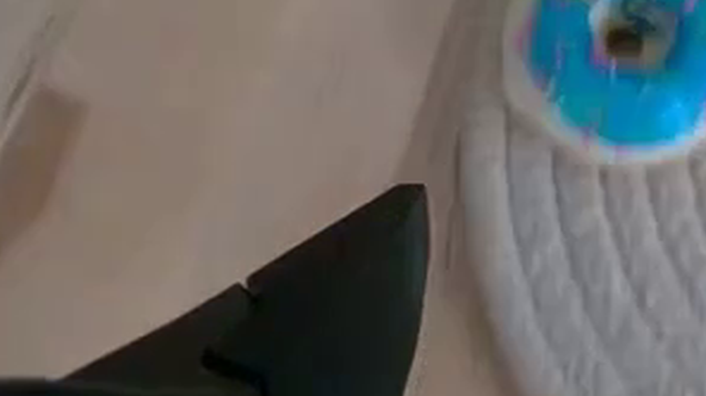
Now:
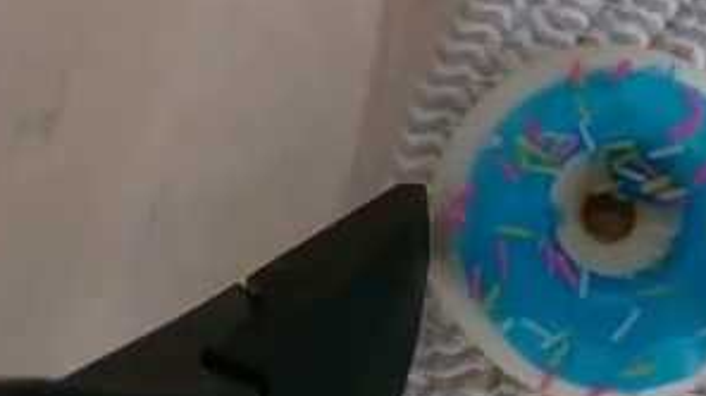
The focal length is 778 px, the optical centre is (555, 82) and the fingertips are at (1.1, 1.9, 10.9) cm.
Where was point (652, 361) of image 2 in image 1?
[659, 127]
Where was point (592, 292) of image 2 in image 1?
[619, 81]
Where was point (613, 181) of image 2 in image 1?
[629, 21]
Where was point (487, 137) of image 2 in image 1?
out of view
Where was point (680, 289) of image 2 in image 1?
[677, 82]
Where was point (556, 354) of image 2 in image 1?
[594, 120]
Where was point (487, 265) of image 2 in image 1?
[548, 62]
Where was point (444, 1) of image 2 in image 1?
out of view
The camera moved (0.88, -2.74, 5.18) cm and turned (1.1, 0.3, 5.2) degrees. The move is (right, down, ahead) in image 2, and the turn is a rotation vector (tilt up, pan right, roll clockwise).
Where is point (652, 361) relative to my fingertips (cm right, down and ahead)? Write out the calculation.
In image 1: (659, 127)
Lens distortion: small
Corrected for the turn = (659, 127) rotated by (-1.1, -0.3, -5.2) degrees = (659, 133)
Disparity in y = 133 − 361 = -228 px
Pixels from centre = 133 − 82 = 51 px
Depth = (focal length × move down − pixels from centre × move ahead) ÷ disparity = (778 × (-2.74) − 51 × 5.18) ÷ (-228) = (-2131.72 − 264.18) ÷ (-228) = -2395.9 ÷ (-228) = 10.5 cm
Right of the camera = (x − centre x) × depth ÷ focal length = (652 − 555) × 10.5 ÷ 778 = 1.3 cm
Down from the camera = (y − centre y) × depth ÷ focal length = (361 − 82) × 10.5 ÷ 778 = 3.8 cm
Offset = (right, down, depth) − fingertips = (1.3, 3.8, 10.5) − (1.1, 1.9, 10.9) = (0.2, 1.9, -0.4) cm
Between the fingers? maybe
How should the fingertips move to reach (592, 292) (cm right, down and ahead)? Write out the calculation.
In image 1: (619, 81)
Lens distortion: small
Corrected for the turn = (619, 81) rotated by (-1.1, -0.3, -5.2) degrees = (615, 90)
Disparity in y = 90 − 292 = -202 px
Pixels from centre = 90 − 82 = 8 px
Depth = (focal length × move down − pixels from centre × move ahead) ÷ disparity = (778 × (-2.74) − 8 × 5.18) ÷ (-202) = (-2131.72 − 41.44) ÷ (-202) = -2173.16 ÷ (-202) = 10.8 cm
Right of the camera = (x − centre x) × depth ÷ focal length = (592 − 555) × 10.8 ÷ 778 = 0.5 cm
Down from the camera = (y − centre y) × depth ÷ focal length = (292 − 82) × 10.8 ÷ 778 = 2.9 cm
Offset = (right, down, depth) − fingertips = (0.5, 2.9, 10.8) − (1.1, 1.9, 10.9) = (-0.6, 1.0, -0.1) cm
Between the fingers? yes
